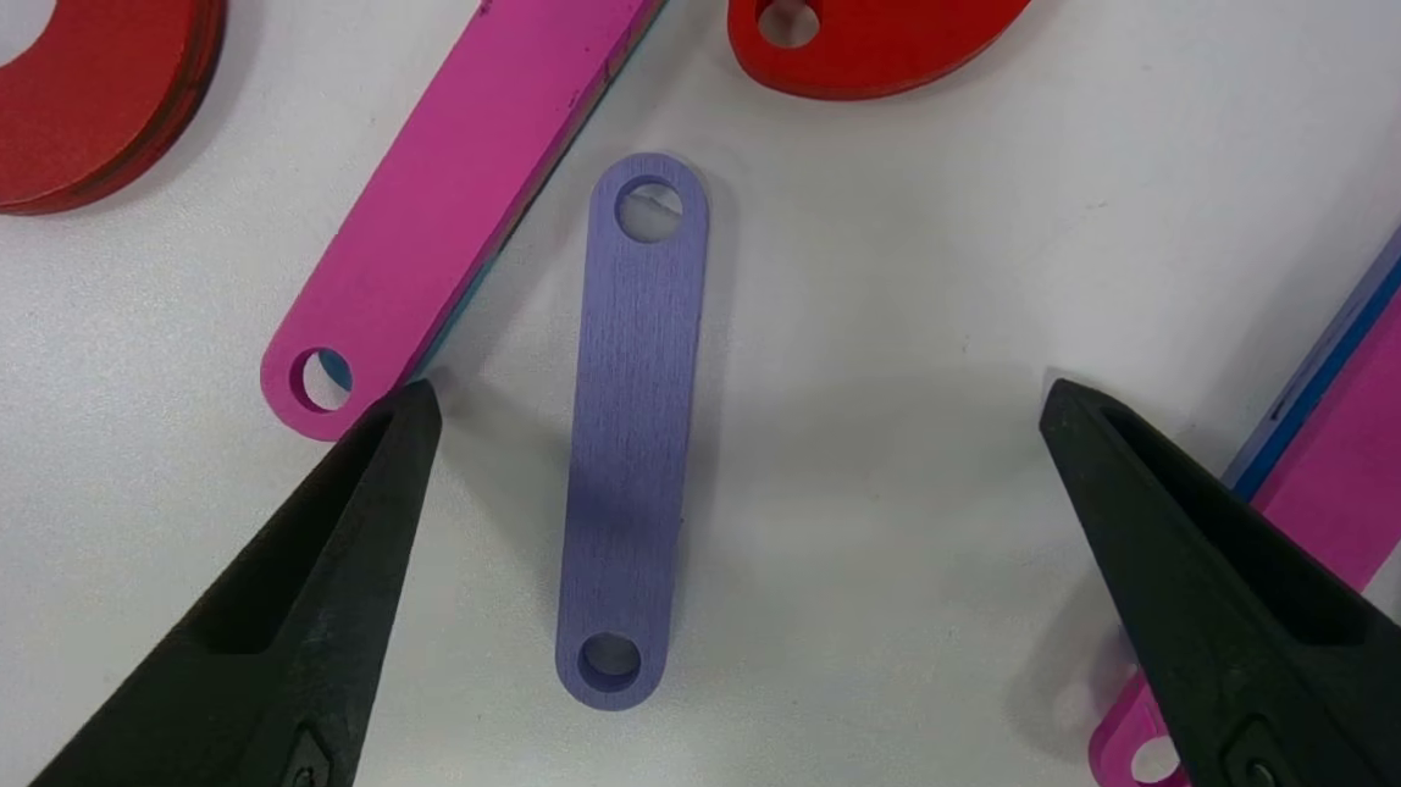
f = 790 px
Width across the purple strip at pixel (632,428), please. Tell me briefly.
Probably around 1.8 cm.
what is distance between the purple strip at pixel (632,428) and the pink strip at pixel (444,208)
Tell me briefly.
Estimated: 4.4 cm.
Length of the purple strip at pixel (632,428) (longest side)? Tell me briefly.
About 8.8 cm, I think.
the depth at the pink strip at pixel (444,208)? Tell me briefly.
The pink strip at pixel (444,208) sits about 11.8 cm away.
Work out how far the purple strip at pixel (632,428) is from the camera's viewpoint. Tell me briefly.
Maybe 12.2 cm.
